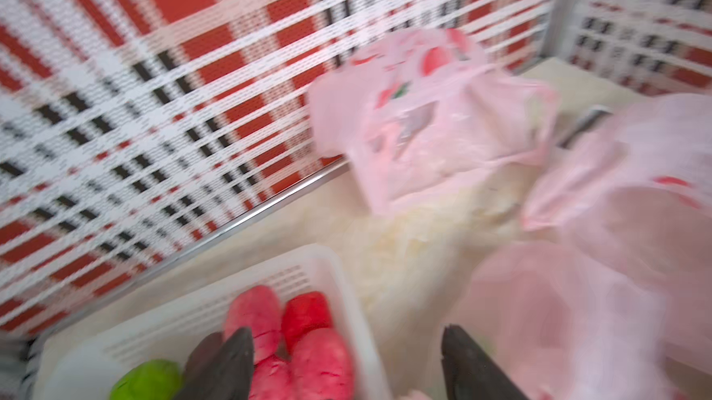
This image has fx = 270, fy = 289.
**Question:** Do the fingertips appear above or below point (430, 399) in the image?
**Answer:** Above

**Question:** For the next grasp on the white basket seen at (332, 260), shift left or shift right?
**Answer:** Left

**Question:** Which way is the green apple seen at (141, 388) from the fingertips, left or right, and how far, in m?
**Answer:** Left by 0.20 m

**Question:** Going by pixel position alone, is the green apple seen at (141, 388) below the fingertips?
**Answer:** Yes

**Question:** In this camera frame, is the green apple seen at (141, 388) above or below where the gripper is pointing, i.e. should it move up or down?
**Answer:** Down

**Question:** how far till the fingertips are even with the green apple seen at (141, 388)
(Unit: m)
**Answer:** 0.09 m

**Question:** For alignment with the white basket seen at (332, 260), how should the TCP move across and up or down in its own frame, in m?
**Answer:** Left by 0.01 m and down by 0.13 m

